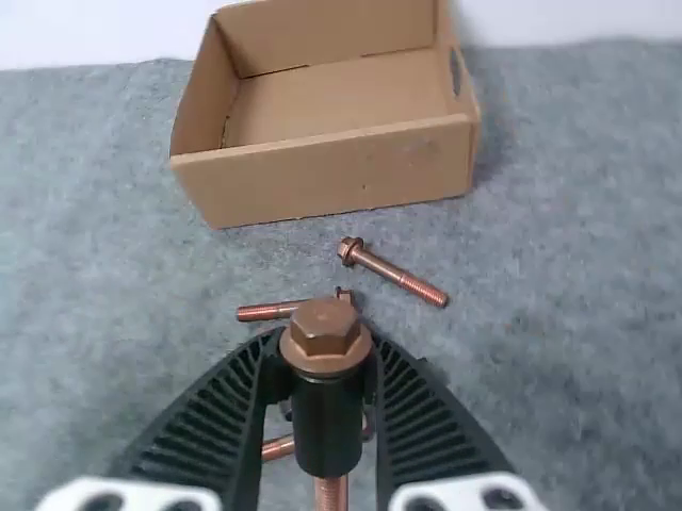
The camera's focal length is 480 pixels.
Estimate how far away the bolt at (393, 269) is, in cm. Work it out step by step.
True size ≈ 7.1 cm
Edges: (339, 245), (443, 292)
Apparent size = √((443 − 339)² + (292 − 245)²) = 114 px
Depth = focal length × true size / apparent size = 480 × 7.1 / 114 = 29.9 cm
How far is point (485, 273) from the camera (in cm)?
29.3
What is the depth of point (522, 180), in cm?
32.8
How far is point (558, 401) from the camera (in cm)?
24.5
